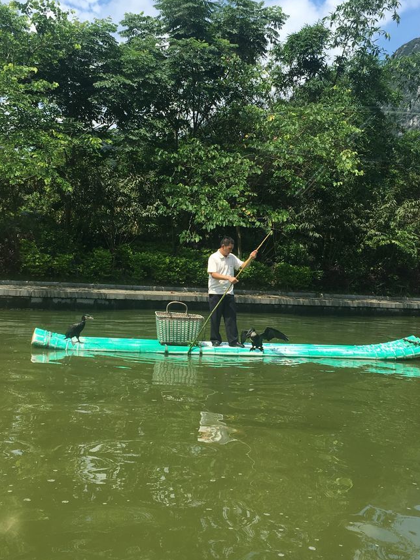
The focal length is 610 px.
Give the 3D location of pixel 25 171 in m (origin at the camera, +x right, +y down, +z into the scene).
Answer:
(-3.98, -2.34, 13.25)

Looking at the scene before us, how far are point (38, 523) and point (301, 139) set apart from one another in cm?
1350

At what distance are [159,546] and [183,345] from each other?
4.52 m

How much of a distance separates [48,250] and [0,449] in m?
11.7

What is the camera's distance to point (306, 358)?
7.39m

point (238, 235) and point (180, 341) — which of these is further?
point (238, 235)

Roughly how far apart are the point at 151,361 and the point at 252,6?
1323 cm

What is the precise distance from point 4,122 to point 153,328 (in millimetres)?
6721

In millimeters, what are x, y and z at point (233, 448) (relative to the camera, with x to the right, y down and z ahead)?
(150, 1082, 3963)

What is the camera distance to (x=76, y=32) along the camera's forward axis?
1467 cm

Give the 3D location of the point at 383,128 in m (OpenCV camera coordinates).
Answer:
(5.25, -4.60, 18.48)

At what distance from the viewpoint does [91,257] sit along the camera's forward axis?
15.2 meters

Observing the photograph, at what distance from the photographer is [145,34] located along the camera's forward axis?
53.1ft

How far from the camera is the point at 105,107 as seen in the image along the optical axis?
1629 centimetres

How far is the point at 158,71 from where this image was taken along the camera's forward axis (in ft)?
48.4

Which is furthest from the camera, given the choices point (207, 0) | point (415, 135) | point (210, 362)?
point (415, 135)

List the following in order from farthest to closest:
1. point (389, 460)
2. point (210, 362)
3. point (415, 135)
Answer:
point (415, 135) → point (210, 362) → point (389, 460)

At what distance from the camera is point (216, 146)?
1531cm

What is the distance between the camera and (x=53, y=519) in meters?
2.87

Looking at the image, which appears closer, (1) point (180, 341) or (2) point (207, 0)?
(1) point (180, 341)

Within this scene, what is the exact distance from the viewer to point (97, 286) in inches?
560

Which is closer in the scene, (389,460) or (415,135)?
(389,460)

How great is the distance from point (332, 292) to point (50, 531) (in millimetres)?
15283
